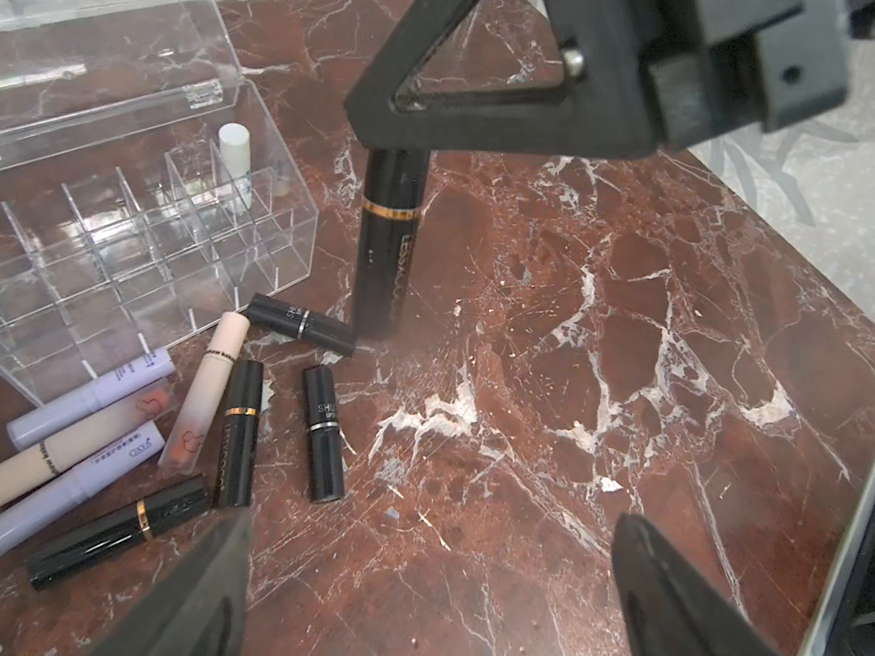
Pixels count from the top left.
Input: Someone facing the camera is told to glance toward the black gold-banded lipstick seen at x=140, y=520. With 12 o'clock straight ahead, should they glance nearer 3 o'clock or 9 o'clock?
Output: 3 o'clock
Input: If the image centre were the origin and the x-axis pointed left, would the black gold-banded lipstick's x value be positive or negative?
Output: positive
